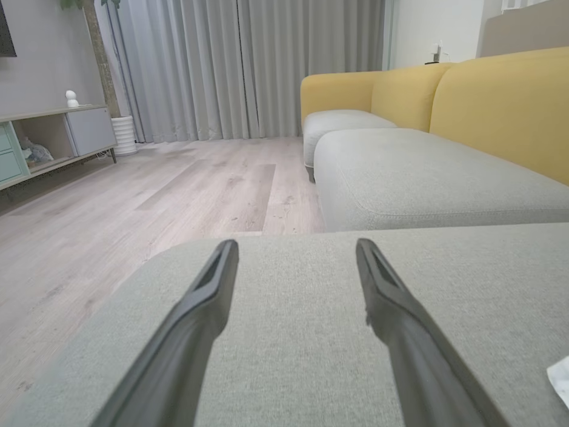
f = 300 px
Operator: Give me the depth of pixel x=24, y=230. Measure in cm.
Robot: Roughly 146.8 centimetres.
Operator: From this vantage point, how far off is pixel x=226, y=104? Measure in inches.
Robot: Roughly 141.1 inches.
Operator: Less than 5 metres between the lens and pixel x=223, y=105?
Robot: Yes.
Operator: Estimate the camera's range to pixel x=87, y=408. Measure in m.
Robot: Roughly 0.221 metres.
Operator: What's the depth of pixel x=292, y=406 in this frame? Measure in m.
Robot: Roughly 0.202 metres.
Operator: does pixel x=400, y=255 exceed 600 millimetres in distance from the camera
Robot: No.
